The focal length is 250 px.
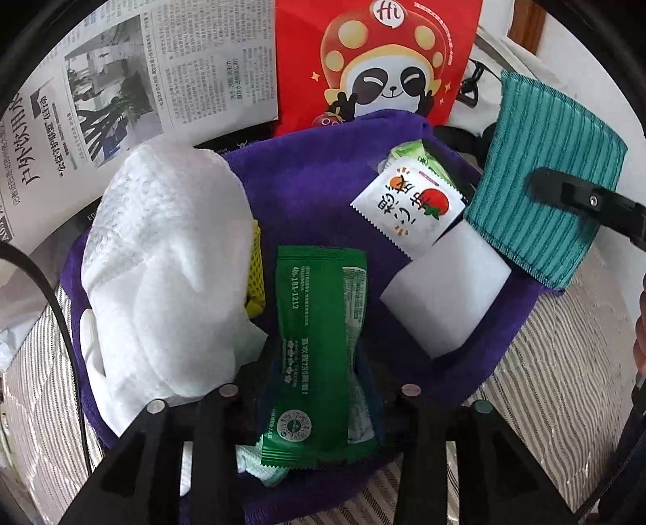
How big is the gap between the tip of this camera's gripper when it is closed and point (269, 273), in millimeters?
53

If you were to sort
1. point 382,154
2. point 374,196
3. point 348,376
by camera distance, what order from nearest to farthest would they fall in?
point 348,376 → point 374,196 → point 382,154

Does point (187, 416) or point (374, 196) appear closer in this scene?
point (187, 416)

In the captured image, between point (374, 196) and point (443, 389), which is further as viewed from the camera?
point (374, 196)

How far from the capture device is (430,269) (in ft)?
0.399

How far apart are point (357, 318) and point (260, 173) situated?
5.20 inches

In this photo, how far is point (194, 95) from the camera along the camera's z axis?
123mm

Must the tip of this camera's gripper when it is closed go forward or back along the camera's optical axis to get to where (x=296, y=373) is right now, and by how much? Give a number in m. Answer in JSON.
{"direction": "back", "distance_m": 0.026}

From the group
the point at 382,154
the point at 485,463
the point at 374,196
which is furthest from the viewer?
the point at 382,154

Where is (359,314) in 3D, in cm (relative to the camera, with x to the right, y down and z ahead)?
(2.0, 1.7, 12.0)

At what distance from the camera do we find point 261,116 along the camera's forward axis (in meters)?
0.167

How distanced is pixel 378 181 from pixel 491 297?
0.376 feet

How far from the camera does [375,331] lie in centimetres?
13.7

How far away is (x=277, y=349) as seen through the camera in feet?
0.340

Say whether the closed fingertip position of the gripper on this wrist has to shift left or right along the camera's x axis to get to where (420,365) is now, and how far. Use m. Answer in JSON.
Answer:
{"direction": "right", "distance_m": 0.058}

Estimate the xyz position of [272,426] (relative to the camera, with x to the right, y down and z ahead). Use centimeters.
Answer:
(-2.0, 6.4, 9.3)

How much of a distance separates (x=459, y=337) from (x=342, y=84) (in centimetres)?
21.3

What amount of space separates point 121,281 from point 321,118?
0.206 m

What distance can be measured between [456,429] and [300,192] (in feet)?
0.585

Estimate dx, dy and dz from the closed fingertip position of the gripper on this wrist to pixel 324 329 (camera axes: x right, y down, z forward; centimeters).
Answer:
(0.2, -1.2, -1.6)

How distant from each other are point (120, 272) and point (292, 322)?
3.11 inches

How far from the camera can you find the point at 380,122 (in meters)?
0.197

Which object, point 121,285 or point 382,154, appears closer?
point 121,285

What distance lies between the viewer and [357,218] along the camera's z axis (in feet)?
0.578

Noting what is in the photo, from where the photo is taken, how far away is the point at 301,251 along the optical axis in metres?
0.135

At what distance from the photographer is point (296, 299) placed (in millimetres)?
122

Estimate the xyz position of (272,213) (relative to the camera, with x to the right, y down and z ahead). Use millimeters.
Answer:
(-34, -48, 172)
